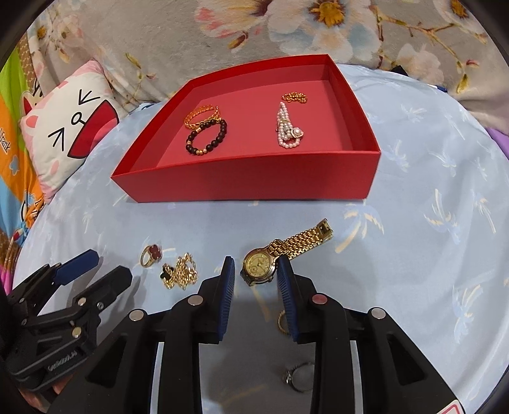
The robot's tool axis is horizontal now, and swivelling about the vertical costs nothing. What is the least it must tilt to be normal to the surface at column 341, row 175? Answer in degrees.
5°
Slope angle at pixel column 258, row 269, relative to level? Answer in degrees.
8°
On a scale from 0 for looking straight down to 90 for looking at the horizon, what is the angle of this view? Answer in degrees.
40°
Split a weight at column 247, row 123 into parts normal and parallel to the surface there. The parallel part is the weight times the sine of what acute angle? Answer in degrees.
6°
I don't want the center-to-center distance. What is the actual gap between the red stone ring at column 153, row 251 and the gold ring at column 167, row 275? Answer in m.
0.008 m
